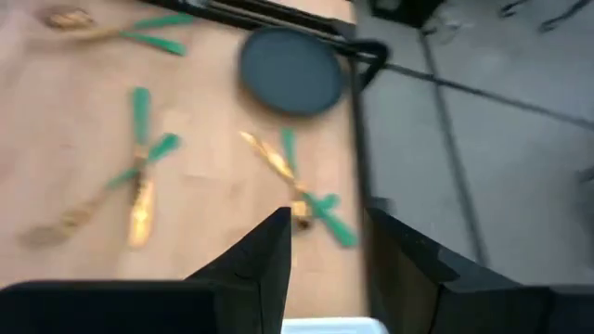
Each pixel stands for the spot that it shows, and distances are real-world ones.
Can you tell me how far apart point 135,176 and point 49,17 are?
28.7cm

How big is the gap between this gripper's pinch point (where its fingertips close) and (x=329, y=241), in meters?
0.322

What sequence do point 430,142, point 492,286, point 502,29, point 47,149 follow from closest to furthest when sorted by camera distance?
point 492,286 → point 47,149 → point 430,142 → point 502,29

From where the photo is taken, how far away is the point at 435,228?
5.148 feet

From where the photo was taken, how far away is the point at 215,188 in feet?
1.323

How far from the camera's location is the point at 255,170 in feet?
1.422

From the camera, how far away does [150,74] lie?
0.451 metres

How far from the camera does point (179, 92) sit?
0.453 m

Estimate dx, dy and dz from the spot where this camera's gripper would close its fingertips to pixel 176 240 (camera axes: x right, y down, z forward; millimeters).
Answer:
(-157, 67, 250)

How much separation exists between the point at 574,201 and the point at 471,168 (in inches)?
32.80

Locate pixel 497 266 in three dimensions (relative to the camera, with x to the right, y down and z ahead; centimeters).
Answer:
(104.5, 51.5, 157.2)

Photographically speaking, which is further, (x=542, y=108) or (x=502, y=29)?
(x=502, y=29)

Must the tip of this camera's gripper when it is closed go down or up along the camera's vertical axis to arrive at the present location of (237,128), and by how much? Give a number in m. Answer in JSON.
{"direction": "up", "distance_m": 0.080}

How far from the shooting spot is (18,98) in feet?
1.235

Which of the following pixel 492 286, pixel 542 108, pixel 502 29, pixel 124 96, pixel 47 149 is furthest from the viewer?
pixel 502 29

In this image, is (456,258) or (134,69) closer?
(456,258)

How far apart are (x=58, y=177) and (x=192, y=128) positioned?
6.60 inches

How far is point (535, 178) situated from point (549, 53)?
1765 mm

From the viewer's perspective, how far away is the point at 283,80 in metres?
0.512

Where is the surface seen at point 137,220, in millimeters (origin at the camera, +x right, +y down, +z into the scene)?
(-190, 61, 353)

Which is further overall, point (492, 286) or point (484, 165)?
point (484, 165)

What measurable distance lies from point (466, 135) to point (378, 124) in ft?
2.230

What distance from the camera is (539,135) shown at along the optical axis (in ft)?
7.421

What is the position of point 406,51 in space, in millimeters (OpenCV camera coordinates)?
(801, -879, 2239)

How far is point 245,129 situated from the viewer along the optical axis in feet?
1.507

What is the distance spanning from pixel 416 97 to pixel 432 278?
85.05 inches

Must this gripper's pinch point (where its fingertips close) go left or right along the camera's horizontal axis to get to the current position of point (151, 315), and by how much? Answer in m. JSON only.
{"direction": "left", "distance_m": 0.028}
